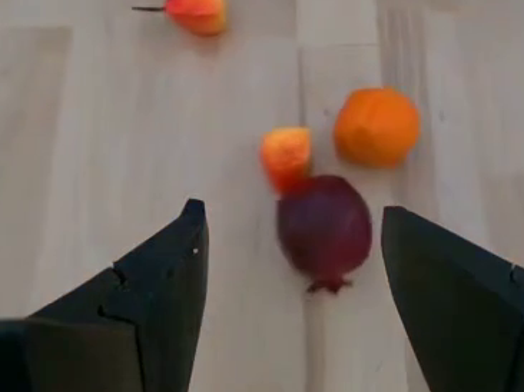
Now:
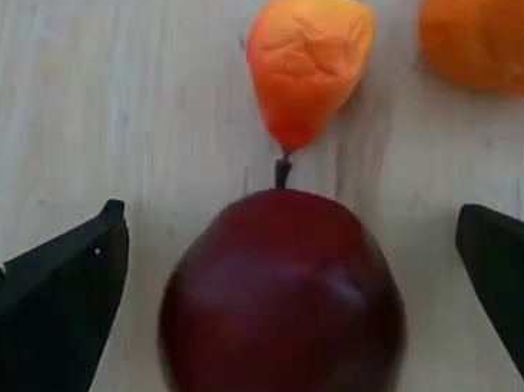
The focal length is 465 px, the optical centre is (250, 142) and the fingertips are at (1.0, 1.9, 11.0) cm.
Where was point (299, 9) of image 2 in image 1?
[280, 137]
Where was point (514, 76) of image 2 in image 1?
[372, 158]
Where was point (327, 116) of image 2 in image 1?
[297, 178]
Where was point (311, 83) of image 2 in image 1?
[288, 165]
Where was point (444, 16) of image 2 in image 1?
[341, 134]
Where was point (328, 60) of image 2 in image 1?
[295, 155]
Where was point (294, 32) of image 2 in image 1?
[279, 146]
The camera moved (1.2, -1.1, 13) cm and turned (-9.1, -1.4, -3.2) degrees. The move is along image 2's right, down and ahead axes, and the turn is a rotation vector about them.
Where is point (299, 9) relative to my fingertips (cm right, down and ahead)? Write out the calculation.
Match in image 1: (280, 137)
Lens distortion: small
Without the rotation = (280, 137) rotated by (9.1, 1.4, 3.2) degrees = (294, 64)
Parallax in y = 64 - 9 = 55 px
Pixels from centre = 64 - 142 = -78 px
Depth = (focal length * move down - pixels from centre * move ahead) / parallax = (465 * (-1.1) - (-78) * 13) / 55 = (-511.5 - (-1014)) / 55 = 502.5 / 55 = 9.1 cm
Right of the camera = (x - centre x) * depth / focal length = (299 - 250) * 9.1 / 465 = 1.0 cm
Down from the camera = (y - centre y) * depth / focal length = (9 - 142) * 9.1 / 465 = -2.6 cm
From the fingertips = (right, down, depth) - fingertips = (1.0, -2.6, 9.1) - (1.0, 1.9, 11.0) = (0.0, -4.5, -1.9) cm
Between the fingers? no
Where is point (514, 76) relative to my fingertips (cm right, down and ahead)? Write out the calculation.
Match in image 1: (372, 158)
Lens distortion: small
Without the rotation = (372, 158) rotated by (9.1, 1.4, 3.2) degrees = (386, 91)
Parallax in x = 386 - 514 = -128 px
Pixels from centre = 386 - 250 = 136 px
Depth = (focal length * move right - pixels from centre * move ahead) / parallax = (465 * 1.2 - 136 * 13) / (-128) = (558 - 1768) / (-128) = -1210 / (-128) = 9.5 cm
Right of the camera = (x - centre x) * depth / focal length = (514 - 250) * 9.5 / 465 = 5.4 cm
Down from the camera = (y - centre y) * depth / focal length = (76 - 142) * 9.5 / 465 = -1.3 cm
From the fingertips = (right, down, depth) - fingertips = (5.4, -1.3, 9.5) - (1.0, 1.9, 11.0) = (4.4, -3.2, -1.5) cm
Between the fingers? no
